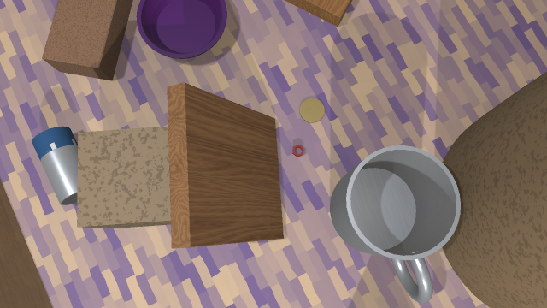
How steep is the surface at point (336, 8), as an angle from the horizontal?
0 degrees
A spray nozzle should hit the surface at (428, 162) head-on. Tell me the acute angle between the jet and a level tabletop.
1 degree
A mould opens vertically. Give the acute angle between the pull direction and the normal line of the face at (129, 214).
0 degrees
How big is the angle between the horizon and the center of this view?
80 degrees
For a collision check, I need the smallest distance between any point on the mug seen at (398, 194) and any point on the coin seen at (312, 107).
0.054 m
